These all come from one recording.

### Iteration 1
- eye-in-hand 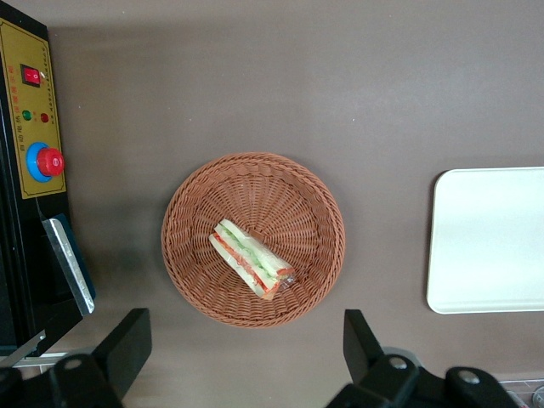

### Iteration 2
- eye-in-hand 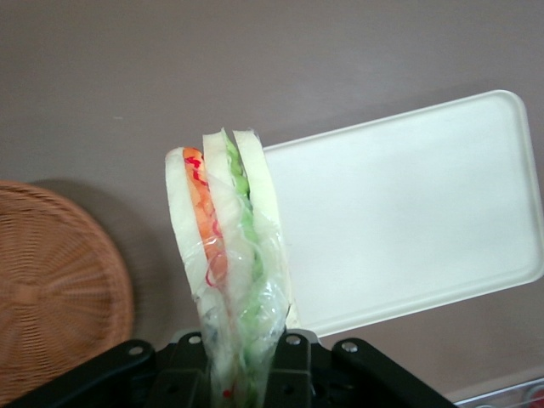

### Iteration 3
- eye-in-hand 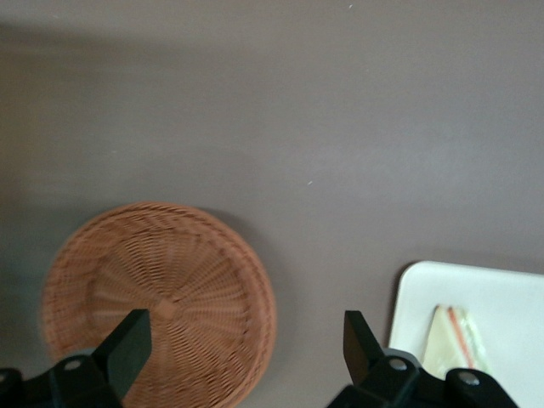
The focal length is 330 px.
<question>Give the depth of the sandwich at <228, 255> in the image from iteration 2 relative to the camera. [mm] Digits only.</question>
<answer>135</answer>
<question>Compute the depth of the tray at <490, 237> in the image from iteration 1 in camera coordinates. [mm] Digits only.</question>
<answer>576</answer>
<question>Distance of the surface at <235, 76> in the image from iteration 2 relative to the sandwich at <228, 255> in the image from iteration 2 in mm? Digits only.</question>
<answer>343</answer>
